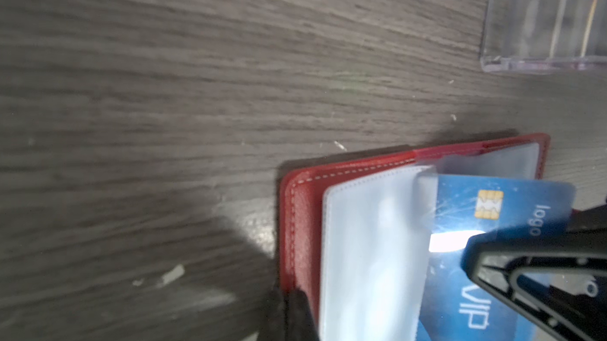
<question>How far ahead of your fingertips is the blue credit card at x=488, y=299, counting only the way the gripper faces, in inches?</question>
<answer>~0.7 in</answer>
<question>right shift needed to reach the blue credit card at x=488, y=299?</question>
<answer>yes</answer>
